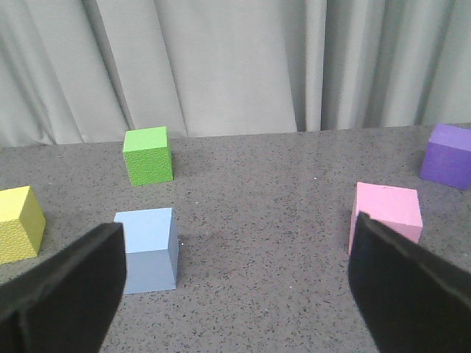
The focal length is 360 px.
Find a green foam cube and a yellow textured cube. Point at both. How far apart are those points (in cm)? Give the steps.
Green foam cube: pixel (146, 150), depth ≈ 50.2 cm
Yellow textured cube: pixel (22, 217), depth ≈ 40.4 cm
Offset in the image plane ≈ 13.6 cm
Depth offset = 50.2 - 40.4 = 9.8 cm
Total distance = √(offset in the image plane² + depth offset²) = √(13.6² + 9.8²) = 16.8 cm
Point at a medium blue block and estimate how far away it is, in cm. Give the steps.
Pixel: (151, 240)
Edges: (143, 210), (154, 290)
Span in pixels = √((154 - 143)² + (290 - 210)²) = 81 px
Physical span ≈ 8.3 cm
Depth = focal length × physical span / span in pixels = 360 × 8.3 / 81 = 36.9 cm
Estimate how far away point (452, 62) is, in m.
0.61
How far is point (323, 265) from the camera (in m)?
0.39
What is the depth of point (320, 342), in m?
0.32
